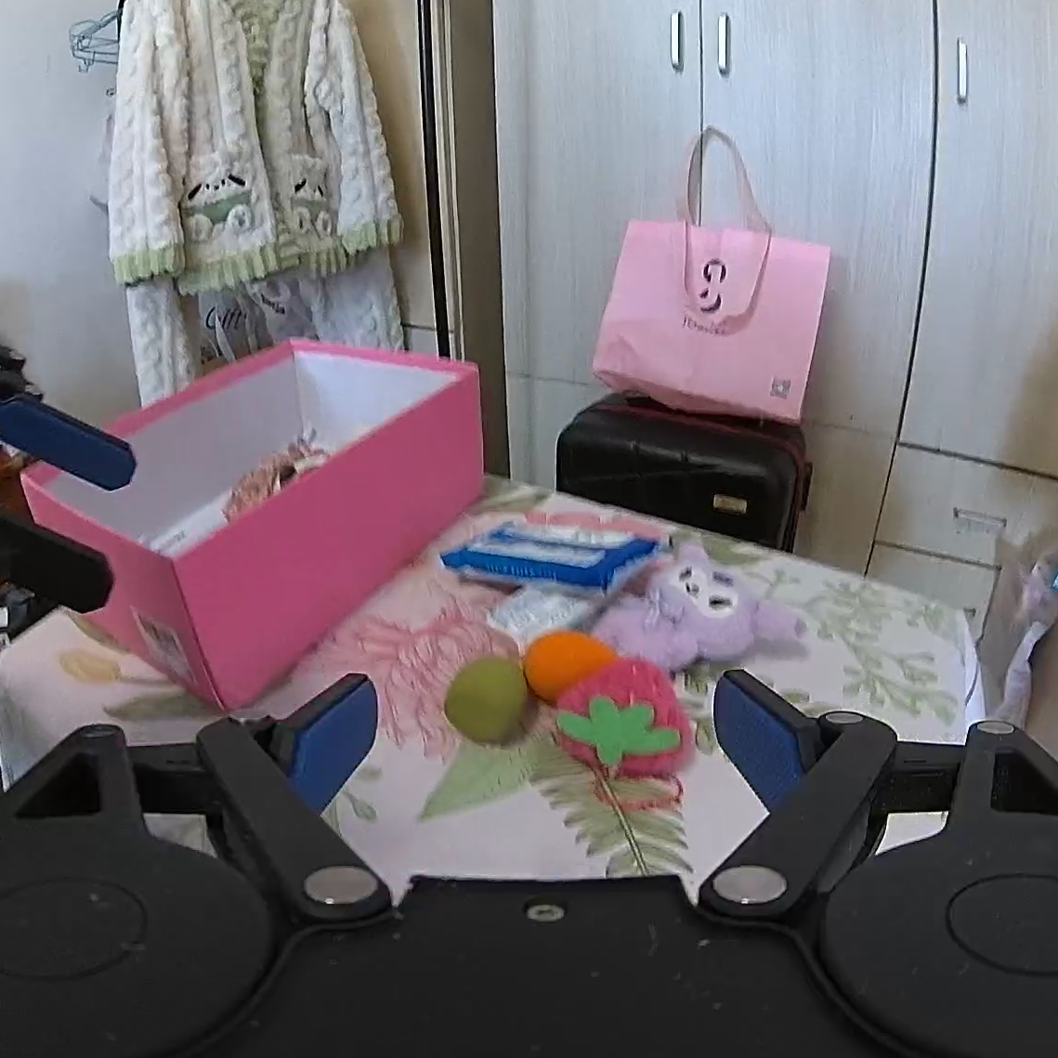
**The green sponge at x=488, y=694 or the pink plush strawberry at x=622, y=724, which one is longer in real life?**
the pink plush strawberry

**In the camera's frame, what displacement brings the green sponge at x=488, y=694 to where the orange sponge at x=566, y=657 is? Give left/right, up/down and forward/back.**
right 39 mm / up 16 mm / forward 14 mm

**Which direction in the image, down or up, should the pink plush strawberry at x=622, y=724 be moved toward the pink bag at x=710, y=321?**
up

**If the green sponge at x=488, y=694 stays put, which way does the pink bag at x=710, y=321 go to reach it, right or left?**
left

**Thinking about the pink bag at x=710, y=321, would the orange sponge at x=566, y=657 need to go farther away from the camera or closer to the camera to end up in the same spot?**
farther

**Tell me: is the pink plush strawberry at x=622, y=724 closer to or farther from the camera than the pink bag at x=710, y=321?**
closer

